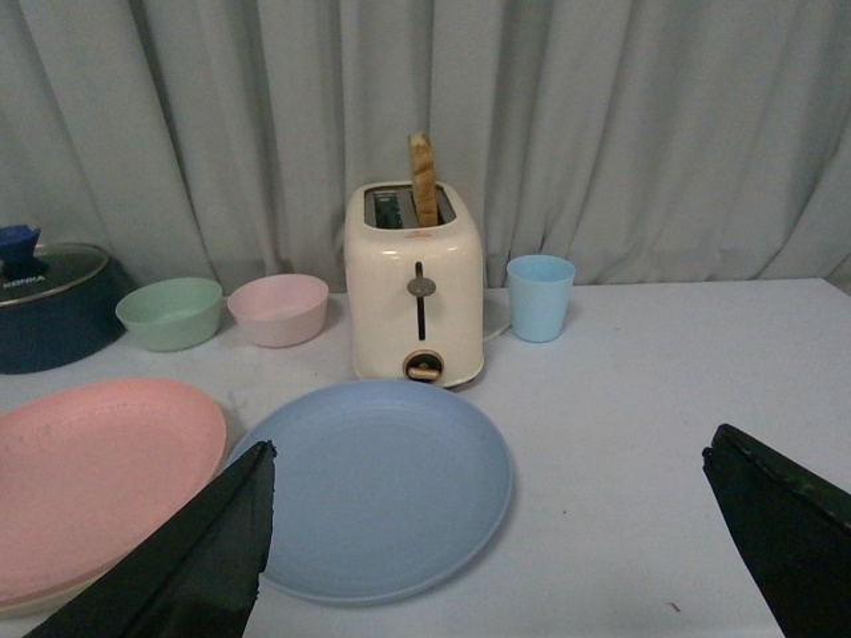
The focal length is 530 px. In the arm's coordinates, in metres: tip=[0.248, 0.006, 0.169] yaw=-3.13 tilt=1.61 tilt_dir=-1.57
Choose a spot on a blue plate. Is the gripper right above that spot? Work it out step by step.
Blue plate: at (379, 485)
Where the gripper would land: below the picture
Gap right in the picture ≈ -0.052 m
Gap up in the picture ≈ 0.244 m
Picture right, in the arm's axes = (cos(yaw), sin(yaw)) = (cos(-3.13), sin(-3.13)) = (-1.000, -0.012)
Picture up, in the arm's axes = (-sin(yaw), cos(yaw)) = (0.012, -1.000)
Move = gap right · picture right + gap up · picture up = -0.052 · (-1.000, -0.012) + 0.244 · (0.012, -1.000) = (0.055, -0.243) m
New position = tip + move = (0.248, 0.006) + (0.055, -0.243) = (0.303, -0.237) m
Length of the move = √(0.055² + (-0.243)²) = 0.249 m
Lined up (within 0.02 m)? 0.249 ≥ 0.02, so no
